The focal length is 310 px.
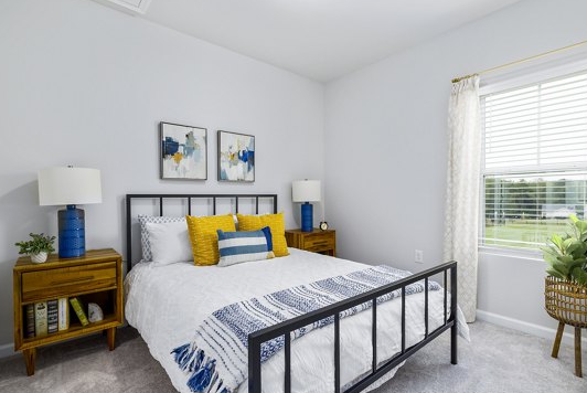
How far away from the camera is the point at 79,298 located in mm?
2501

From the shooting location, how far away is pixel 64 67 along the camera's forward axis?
2.49m

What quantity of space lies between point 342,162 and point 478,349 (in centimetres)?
253

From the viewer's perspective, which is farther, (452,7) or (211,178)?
(211,178)

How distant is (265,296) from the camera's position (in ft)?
5.69

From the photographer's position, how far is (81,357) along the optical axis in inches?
90.0

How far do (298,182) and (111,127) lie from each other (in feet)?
6.45

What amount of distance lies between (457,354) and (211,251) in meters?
2.03

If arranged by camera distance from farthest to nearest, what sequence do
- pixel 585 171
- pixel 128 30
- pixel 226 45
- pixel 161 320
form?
pixel 226 45 → pixel 128 30 → pixel 585 171 → pixel 161 320

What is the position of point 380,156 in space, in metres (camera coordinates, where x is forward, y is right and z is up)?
(3.61, 1.03, 0.48)

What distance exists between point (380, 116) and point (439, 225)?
4.69 ft

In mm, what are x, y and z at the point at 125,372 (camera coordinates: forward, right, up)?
(2068, -1109, -1163)

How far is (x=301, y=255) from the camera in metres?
2.93

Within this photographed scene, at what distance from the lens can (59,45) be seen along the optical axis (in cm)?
247

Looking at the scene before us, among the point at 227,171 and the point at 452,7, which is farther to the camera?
the point at 227,171

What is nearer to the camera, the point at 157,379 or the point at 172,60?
the point at 157,379

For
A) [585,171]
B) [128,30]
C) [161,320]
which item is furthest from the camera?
[128,30]

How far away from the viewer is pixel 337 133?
4150 mm

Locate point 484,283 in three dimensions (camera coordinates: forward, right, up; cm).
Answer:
(276, 177, -80)

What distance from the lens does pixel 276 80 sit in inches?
151

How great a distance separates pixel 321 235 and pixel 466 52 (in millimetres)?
2396

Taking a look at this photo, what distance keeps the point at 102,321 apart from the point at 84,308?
0.27 meters

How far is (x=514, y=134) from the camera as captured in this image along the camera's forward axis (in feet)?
8.65
